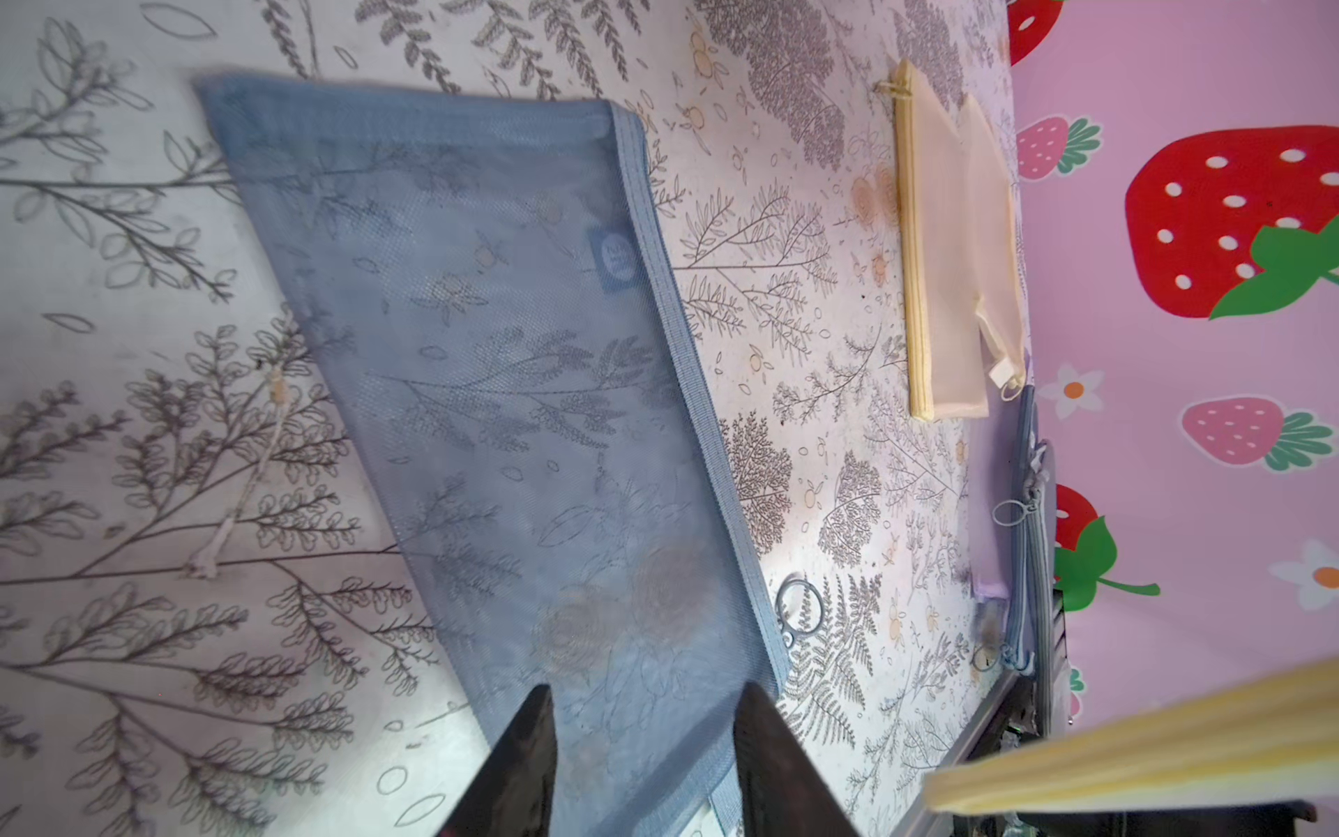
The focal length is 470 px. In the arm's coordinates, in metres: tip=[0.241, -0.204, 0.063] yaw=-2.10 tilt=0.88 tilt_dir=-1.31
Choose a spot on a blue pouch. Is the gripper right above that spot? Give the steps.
Blue pouch: at (457, 228)
Going straight down, the gripper lands at: (535, 637)
Offset right in the image ≈ -0.027 m
Offset up in the image ≈ 0.107 m
Image right, in the arm's axes = (cos(yaw), sin(yaw)) = (cos(-2.10), sin(-2.10)) = (-0.505, -0.863)
Image up, in the arm's axes = (-sin(yaw), cos(yaw)) = (0.863, -0.505)
Move = offset right × image right + offset up × image up = -0.027 × (-0.505, -0.863) + 0.107 × (0.863, -0.505) = (0.106, -0.031) m
Target = tip + move = (0.241, -0.204) + (0.106, -0.031) = (0.347, -0.235) m
Distance to move = √(0.106² + (-0.031)²) = 0.110 m
Lined up (within 0.02 m)? 0.110 ≥ 0.02, so no
